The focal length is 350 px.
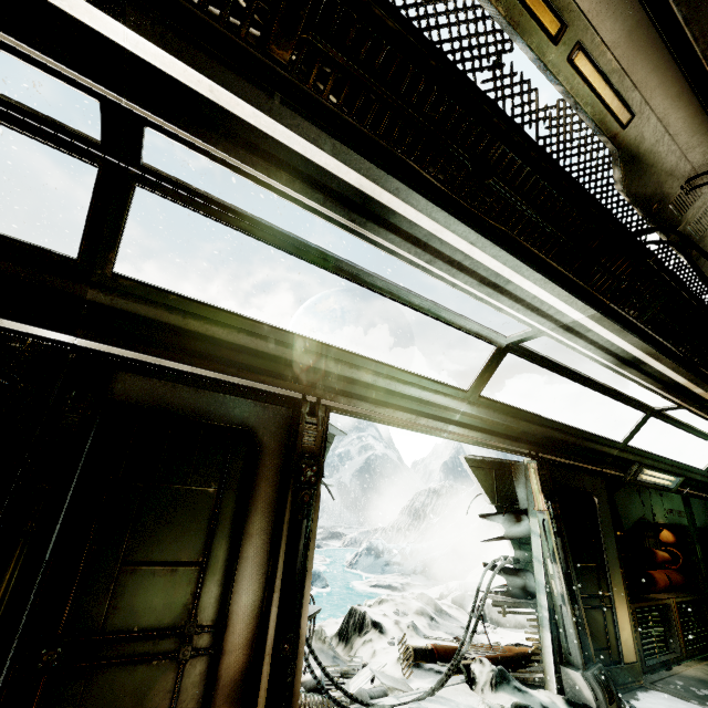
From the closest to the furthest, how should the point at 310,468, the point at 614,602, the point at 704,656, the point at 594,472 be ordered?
1. the point at 310,468
2. the point at 614,602
3. the point at 594,472
4. the point at 704,656

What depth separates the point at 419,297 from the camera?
3.11 m

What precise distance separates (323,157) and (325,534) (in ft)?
104

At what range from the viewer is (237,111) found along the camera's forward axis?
1.73m

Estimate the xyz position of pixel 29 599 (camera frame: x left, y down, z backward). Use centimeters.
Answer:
(184, 139, -201)

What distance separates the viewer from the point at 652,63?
195 centimetres

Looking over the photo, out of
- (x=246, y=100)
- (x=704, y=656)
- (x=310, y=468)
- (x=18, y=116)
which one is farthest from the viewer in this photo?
(x=704, y=656)

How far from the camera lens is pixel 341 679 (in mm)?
3805

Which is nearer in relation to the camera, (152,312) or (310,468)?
(152,312)

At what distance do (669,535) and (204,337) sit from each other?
877cm

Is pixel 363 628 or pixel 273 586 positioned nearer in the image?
pixel 273 586

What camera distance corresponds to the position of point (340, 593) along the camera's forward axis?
13828mm

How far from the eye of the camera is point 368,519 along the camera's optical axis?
45281 millimetres

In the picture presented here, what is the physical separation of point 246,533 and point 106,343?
1.73 meters

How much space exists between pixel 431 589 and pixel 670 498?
10.4 m

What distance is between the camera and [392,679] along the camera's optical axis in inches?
164

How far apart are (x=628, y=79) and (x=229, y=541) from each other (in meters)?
3.94

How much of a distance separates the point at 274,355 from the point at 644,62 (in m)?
2.96

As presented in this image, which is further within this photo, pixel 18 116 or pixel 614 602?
pixel 614 602

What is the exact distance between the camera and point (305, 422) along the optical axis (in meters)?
3.10

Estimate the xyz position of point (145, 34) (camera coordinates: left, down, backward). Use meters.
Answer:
(0.87, -1.32, -1.47)

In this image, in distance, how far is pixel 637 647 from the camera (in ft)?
16.7

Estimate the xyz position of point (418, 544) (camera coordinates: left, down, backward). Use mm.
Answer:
(-3456, 10192, -18906)
